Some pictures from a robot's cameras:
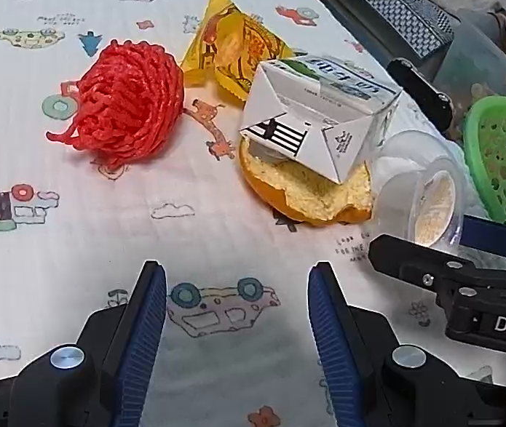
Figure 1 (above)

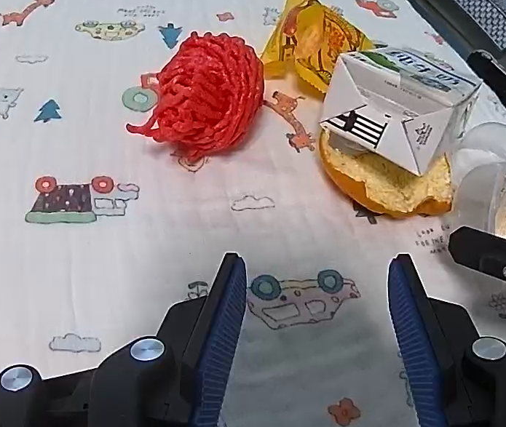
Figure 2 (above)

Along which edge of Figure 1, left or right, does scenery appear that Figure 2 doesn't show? right
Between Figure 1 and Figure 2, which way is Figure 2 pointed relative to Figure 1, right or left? left
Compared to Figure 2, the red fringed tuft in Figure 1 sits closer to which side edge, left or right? left
